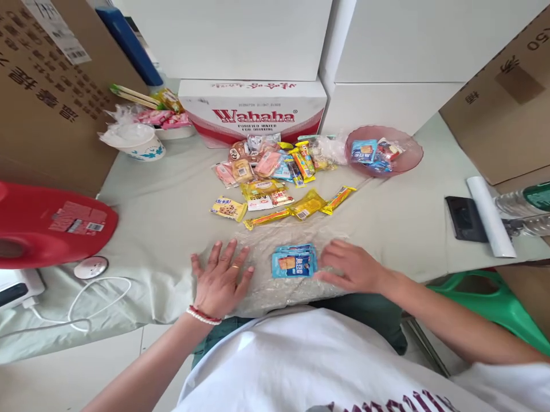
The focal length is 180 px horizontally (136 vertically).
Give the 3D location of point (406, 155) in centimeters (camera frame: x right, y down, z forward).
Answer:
(41.1, -20.8, 52.2)

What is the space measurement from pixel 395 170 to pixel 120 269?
0.778 m

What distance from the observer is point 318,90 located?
0.419m

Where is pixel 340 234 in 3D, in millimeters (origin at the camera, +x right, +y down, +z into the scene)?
(153, 88, 409)

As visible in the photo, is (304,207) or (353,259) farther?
(304,207)

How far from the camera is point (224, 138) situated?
53.1cm

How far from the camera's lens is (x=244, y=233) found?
437 millimetres

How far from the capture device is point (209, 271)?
0.360 m

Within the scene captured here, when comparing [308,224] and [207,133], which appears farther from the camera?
[207,133]

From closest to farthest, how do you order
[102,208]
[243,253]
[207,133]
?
[243,253]
[102,208]
[207,133]

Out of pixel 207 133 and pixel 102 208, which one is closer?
pixel 102 208

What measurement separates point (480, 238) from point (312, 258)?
0.472m

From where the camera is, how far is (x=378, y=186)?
49.7 centimetres

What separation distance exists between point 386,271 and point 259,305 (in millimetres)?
253

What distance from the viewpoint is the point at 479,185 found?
0.465 metres

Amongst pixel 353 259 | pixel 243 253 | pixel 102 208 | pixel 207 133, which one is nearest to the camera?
pixel 353 259

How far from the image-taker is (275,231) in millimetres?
431

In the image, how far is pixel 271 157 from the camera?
0.477 m

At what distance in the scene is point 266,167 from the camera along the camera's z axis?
479 mm

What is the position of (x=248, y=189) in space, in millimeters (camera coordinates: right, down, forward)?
(-64, -55, 464)

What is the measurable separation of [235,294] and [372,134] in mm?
673

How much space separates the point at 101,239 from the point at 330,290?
20.21 inches

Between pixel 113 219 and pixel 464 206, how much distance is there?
40.36 inches
